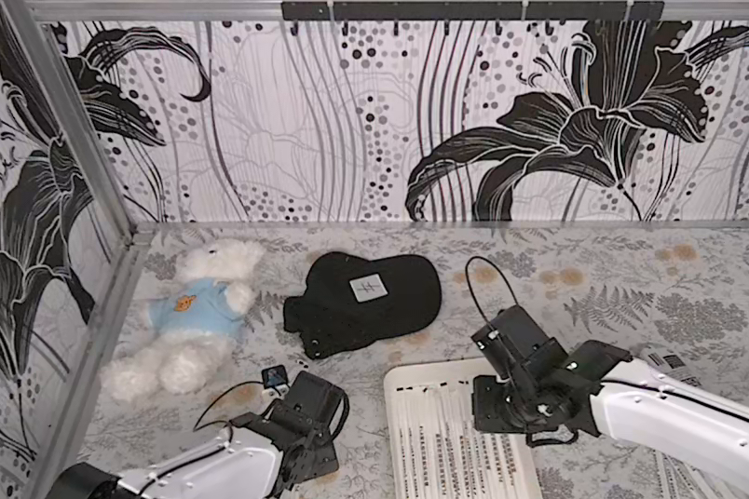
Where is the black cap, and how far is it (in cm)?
(347, 301), 108.7 cm
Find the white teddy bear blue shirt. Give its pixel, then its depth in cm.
(197, 321), 101.8 cm
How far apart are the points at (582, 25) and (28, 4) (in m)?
0.770
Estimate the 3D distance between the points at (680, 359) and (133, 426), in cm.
81.6
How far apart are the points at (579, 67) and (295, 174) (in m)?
0.503
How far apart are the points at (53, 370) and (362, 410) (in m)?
0.492
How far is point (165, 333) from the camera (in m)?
1.030
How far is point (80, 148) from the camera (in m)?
1.109
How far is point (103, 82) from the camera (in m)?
1.040
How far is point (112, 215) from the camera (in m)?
1.221
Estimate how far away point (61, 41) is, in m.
0.992
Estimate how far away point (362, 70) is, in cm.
104.6
